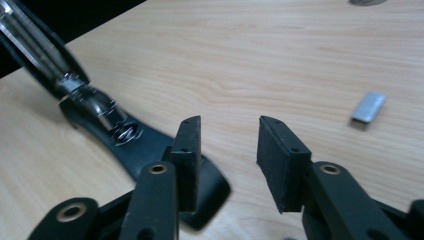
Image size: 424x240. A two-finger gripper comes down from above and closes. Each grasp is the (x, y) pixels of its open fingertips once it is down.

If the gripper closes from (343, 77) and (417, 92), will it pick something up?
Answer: No

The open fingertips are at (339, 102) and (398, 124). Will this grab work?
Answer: Yes

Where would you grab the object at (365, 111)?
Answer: [[343, 104], [393, 120]]

